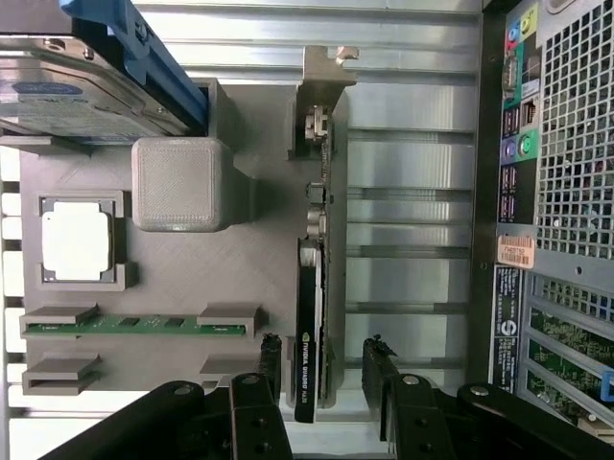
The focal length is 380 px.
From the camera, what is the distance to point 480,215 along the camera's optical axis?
0.24 meters

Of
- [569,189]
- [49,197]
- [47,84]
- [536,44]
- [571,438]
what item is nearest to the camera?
[571,438]

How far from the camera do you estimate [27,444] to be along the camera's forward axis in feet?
0.89

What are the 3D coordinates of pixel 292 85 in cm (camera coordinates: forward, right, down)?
(25.0, -0.9, -9.9)

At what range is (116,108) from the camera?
0.16 m

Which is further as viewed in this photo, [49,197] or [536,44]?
[49,197]

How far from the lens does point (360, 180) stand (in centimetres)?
25.9

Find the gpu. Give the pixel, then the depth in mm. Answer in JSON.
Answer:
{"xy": [311, 268], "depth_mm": 181}

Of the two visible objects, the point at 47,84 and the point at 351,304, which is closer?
the point at 47,84

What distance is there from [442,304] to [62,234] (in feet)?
0.84

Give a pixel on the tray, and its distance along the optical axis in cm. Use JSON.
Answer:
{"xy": [240, 278], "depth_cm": 25.6}

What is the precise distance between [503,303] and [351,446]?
0.15 metres

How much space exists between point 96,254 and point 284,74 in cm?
17.0

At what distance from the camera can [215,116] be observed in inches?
8.31

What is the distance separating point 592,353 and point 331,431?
171 mm

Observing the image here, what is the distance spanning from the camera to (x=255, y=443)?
7.5 centimetres

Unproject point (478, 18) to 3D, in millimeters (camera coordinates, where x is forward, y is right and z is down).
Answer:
(250, 115, -145)

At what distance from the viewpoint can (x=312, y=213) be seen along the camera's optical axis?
0.19 m

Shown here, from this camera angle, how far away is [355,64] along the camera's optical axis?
0.828 ft
